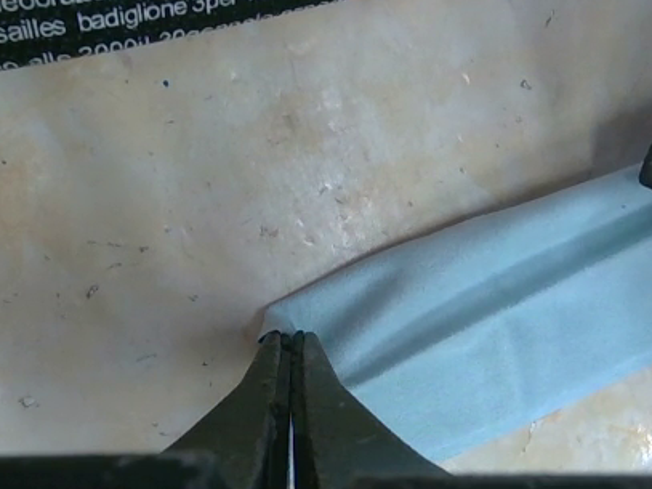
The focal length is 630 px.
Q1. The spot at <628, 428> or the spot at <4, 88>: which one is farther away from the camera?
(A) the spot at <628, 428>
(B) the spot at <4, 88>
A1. (A)

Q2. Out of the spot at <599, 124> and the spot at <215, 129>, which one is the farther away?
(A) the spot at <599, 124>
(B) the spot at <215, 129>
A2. (A)

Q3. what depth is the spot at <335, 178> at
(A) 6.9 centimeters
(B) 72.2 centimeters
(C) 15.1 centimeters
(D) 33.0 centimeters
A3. (C)

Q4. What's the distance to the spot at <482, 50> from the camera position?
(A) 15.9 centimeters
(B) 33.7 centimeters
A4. (A)

